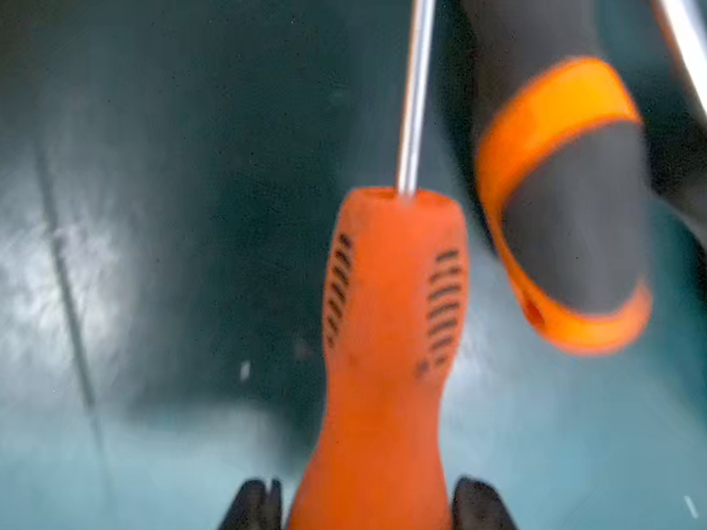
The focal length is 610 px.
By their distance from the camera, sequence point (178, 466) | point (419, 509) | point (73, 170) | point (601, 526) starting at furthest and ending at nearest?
point (601, 526)
point (178, 466)
point (73, 170)
point (419, 509)

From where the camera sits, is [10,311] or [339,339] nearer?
[339,339]

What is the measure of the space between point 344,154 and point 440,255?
0.107 ft

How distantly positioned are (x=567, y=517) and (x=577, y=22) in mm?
104

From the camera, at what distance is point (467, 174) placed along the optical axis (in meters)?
0.109

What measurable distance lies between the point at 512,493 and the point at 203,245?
84 millimetres

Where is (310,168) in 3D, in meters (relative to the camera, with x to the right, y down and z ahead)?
(-0.007, -0.016, 0.104)

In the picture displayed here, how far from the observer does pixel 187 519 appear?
127 mm

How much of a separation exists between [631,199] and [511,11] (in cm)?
3.3

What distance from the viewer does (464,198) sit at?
0.111 meters

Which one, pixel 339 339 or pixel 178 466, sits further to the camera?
pixel 178 466

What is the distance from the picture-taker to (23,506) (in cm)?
11.9

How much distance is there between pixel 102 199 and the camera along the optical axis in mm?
100

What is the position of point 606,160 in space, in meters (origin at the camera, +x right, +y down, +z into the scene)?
(0.038, -0.015, 0.088)

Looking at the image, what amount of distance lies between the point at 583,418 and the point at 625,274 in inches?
1.96

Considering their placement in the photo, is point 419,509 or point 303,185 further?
point 303,185

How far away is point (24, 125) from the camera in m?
0.094

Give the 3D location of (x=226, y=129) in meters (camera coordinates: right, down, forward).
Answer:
(-0.021, -0.021, 0.099)

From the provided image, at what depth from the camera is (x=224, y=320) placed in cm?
11.3

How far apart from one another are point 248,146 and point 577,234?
0.054 metres

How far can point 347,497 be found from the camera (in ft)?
0.250

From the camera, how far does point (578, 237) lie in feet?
0.297

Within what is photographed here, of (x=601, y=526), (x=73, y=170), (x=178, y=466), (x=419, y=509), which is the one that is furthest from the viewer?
(x=601, y=526)
